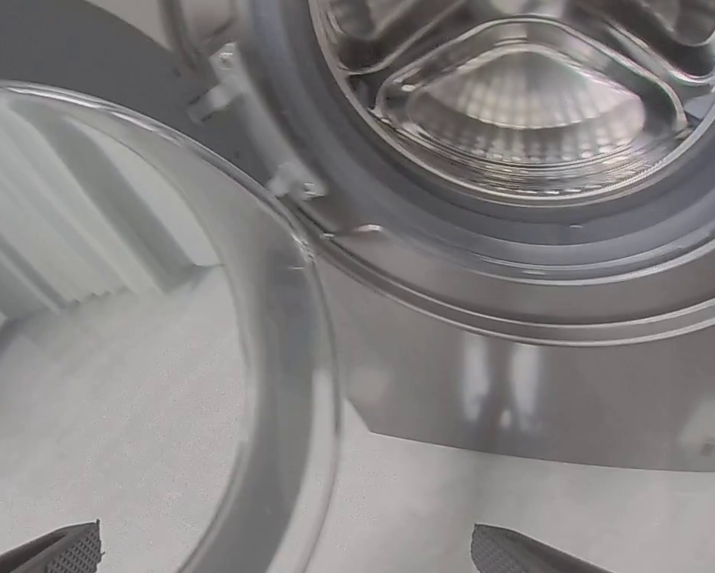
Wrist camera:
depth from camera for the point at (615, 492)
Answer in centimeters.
40.0
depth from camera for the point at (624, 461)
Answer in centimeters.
39.2
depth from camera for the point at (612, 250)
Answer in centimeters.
25.2
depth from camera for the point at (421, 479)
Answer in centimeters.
51.7
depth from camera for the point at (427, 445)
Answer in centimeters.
55.5
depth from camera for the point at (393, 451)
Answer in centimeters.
56.8
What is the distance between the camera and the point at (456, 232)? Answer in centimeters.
29.7
